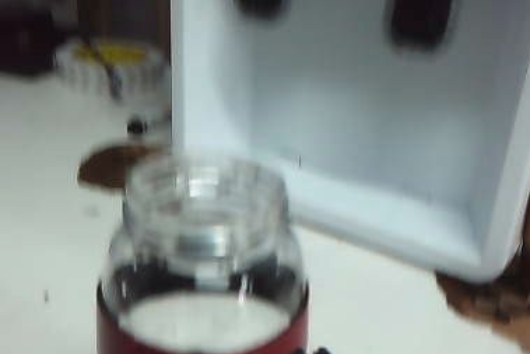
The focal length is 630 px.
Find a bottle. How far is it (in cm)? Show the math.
Pixel: (202, 291)
Edge pixels: (98, 339), (305, 339)
Apparent size = 305 - 98 = 207 px
Physical size ≈ 5.9 cm
Distance = focal length · physical size / apparent size = 630 · 5.9 / 207 = 18.0 cm
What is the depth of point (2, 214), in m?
0.424
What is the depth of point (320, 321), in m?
0.345
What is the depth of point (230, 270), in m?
0.169
